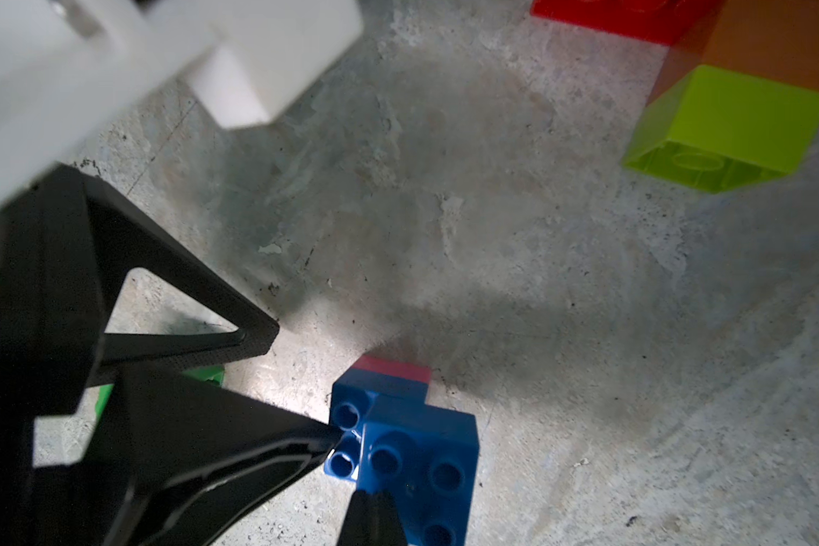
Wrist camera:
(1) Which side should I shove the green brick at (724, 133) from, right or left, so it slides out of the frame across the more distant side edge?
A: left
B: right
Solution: B: right
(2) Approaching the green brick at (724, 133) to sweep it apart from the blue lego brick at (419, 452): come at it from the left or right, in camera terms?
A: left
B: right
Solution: A: left
